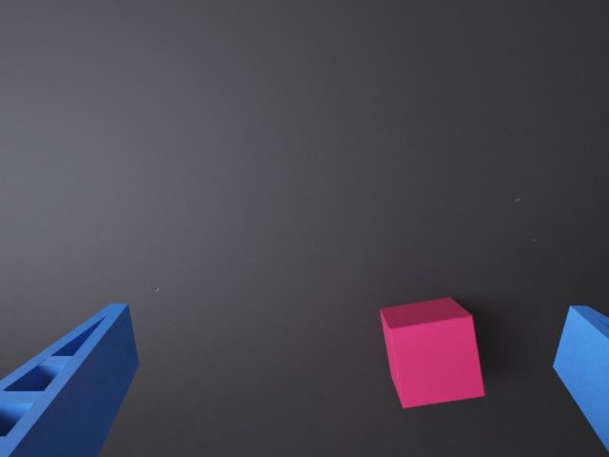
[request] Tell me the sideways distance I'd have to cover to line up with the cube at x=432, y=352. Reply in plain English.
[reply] 4.9 centimeters to the right, more or less.
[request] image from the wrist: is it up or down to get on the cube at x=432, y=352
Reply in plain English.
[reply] Go down to aim at the cube at x=432, y=352.
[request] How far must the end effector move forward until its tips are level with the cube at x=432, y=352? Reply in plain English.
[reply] 8.1 centimeters.
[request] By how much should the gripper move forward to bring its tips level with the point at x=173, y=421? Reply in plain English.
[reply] 10.4 centimeters in the pointing direction.
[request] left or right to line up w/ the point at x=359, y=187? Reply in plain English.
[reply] Right, as far as I can tell.
